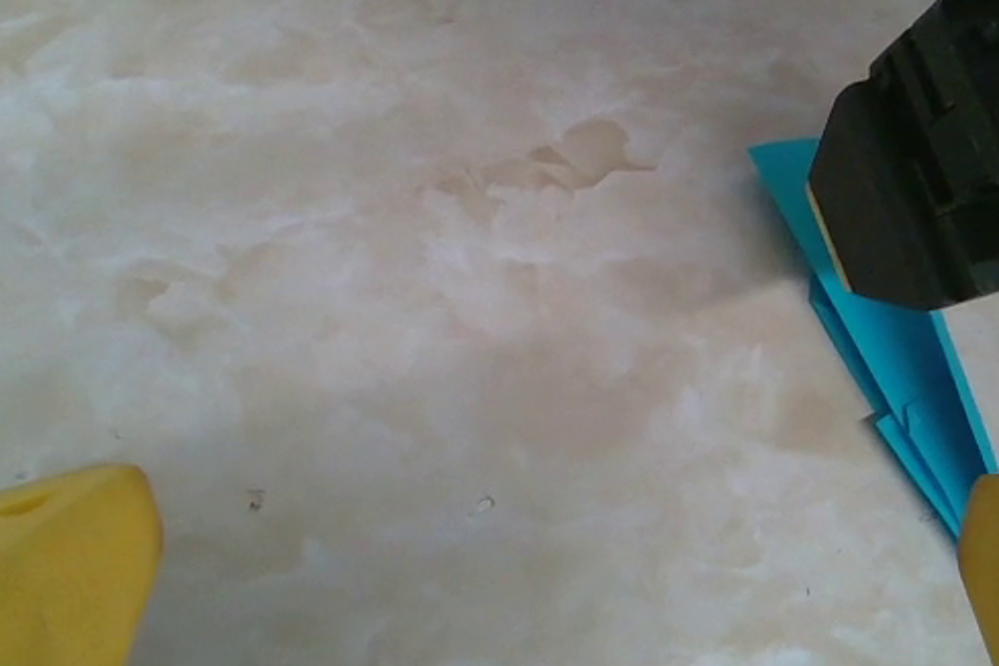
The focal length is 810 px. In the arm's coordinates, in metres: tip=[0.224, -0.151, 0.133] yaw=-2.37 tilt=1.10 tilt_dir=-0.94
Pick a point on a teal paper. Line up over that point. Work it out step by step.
Teal paper: pixel (899, 354)
Where the gripper would land: (415, 652)
Offset right in the image ≈ 0.149 m
Offset up in the image ≈ 0.093 m
Image right, in the arm's axes = (cos(yaw), sin(yaw)) = (cos(-2.37), sin(-2.37)) = (-0.717, -0.697)
Image up, in the arm's axes = (-sin(yaw), cos(yaw)) = (0.697, -0.717)
Move = offset right · image right + offset up · image up = 0.149 · (-0.717, -0.697) + 0.093 · (0.697, -0.717) = (-0.042, -0.171) m
Target = tip + move = (0.224, -0.151) + (-0.042, -0.171) = (0.182, -0.322) m
Length of the move = √((-0.042)² + (-0.171)²) = 0.176 m
Lined up before the move (within 0.02 m)? 0.176 ≥ 0.02, so no
